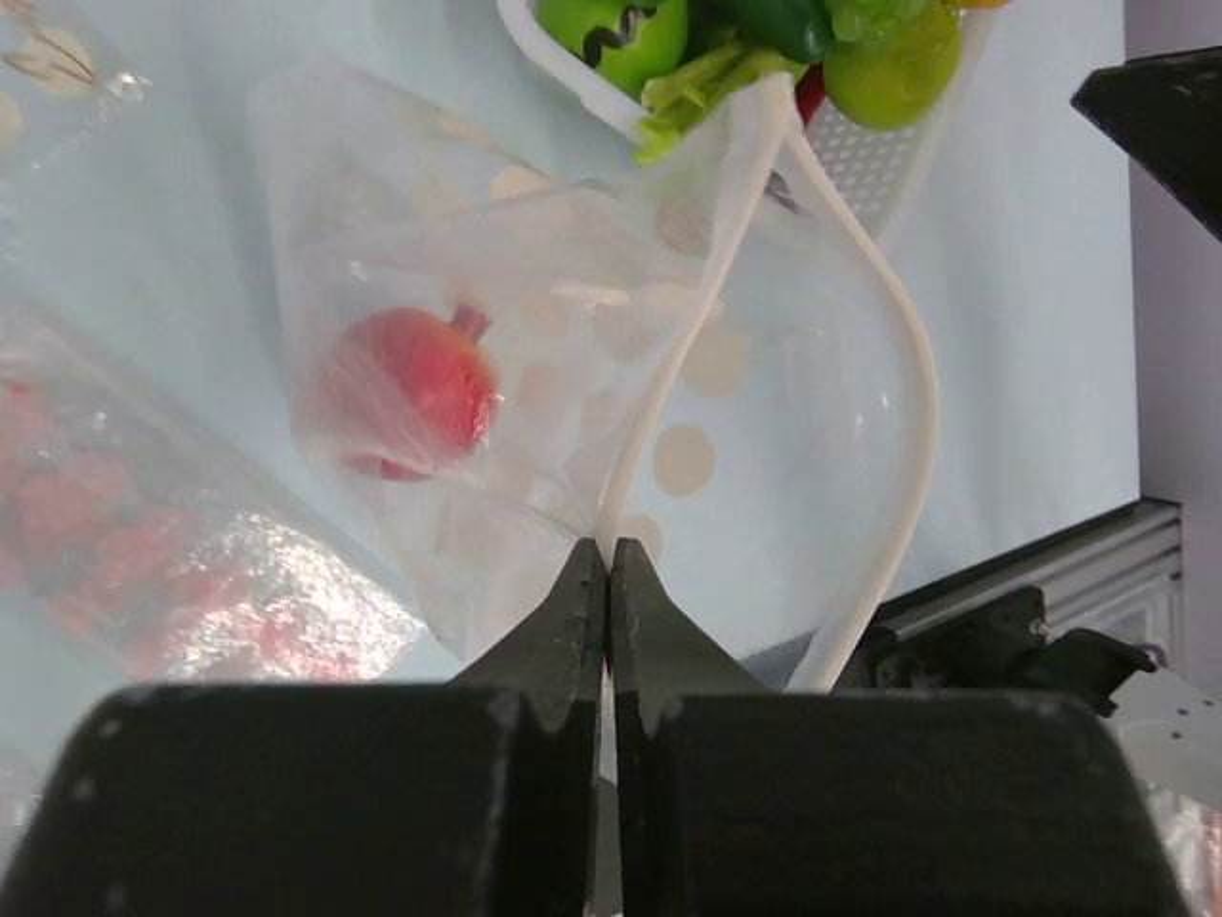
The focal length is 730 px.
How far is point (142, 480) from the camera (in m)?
0.375
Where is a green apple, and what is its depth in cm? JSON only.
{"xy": [884, 86], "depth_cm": 40.6}
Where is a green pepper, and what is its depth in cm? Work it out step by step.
Pixel: (804, 29)
Opposite edges: (739, 31), (833, 31)
Size in pixels = 833 - 739 = 94 px
Physical size ≈ 4.8 cm
Distance = focal length * physical size / size in pixels = 730 * 4.8 / 94 = 37.3 cm
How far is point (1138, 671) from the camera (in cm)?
50.6
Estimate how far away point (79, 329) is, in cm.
35.9
